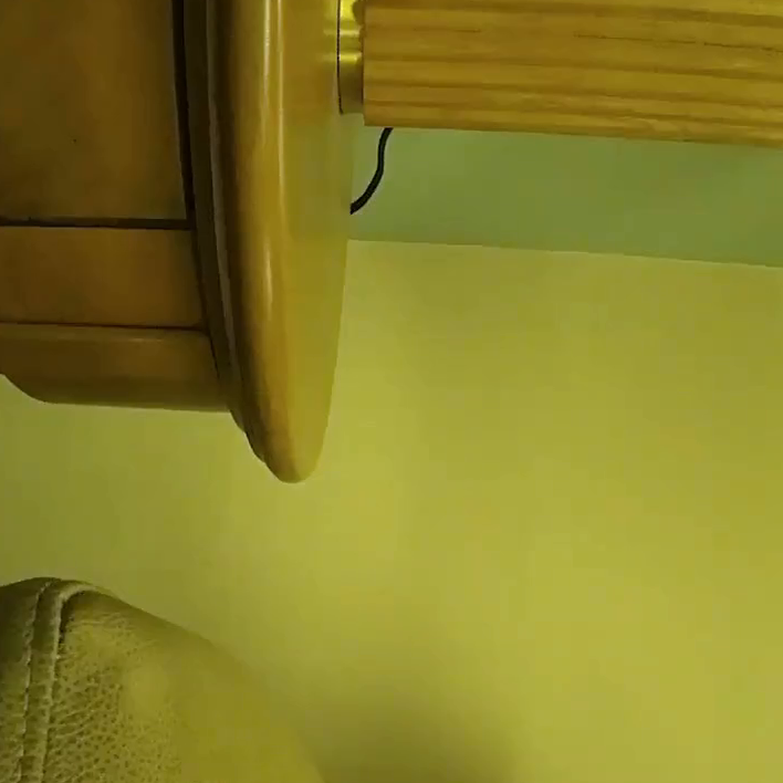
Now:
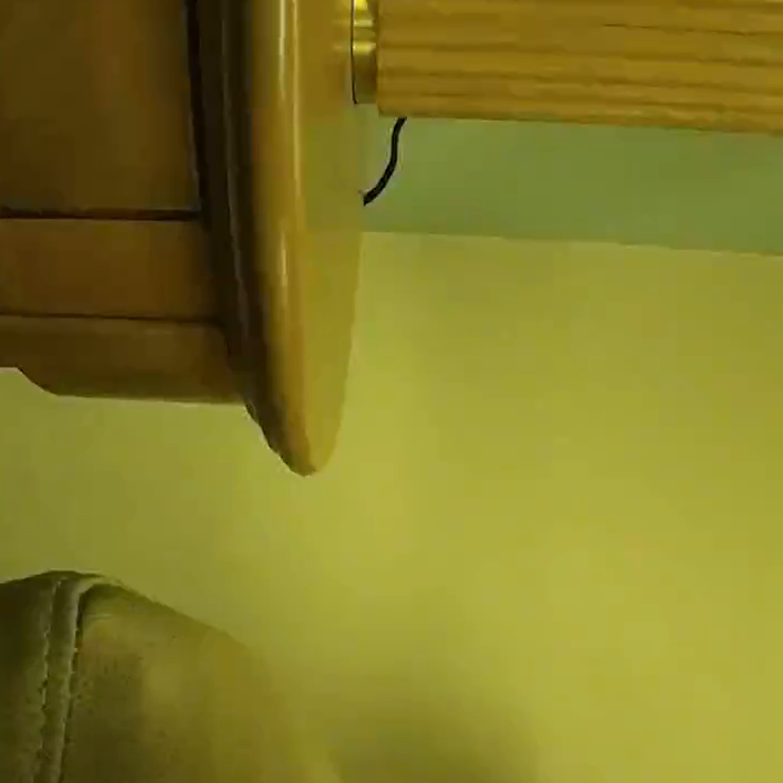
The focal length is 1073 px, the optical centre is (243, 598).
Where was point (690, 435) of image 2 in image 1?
[675, 443]
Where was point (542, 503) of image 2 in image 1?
[528, 511]
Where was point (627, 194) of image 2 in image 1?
[613, 203]
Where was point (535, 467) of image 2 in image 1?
[521, 475]
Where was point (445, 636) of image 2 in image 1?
[431, 643]
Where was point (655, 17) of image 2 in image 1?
[639, 28]
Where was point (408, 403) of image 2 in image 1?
[395, 410]
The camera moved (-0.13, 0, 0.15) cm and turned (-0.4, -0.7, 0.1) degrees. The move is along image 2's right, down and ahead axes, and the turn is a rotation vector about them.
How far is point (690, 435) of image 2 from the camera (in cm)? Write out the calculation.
In image 1: (675, 443)
Lens distortion: small
Corrected for the turn = (675, 443) rotated by (0.4, 0.7, -0.1) degrees = (690, 434)
Parallax in y = 434 - 435 = -1 px, too small to triangulate
Depth by eye ≈ 131.6 cm
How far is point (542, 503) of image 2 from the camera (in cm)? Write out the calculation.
In image 1: (528, 511)
Lens distortion: small
Corrected for the turn = (528, 511) rotated by (0.4, 0.7, -0.1) degrees = (542, 503)
Parallax in x = 542 - 542 = 0 px, too small to triangulate
Depth by eye ≈ 131.3 cm
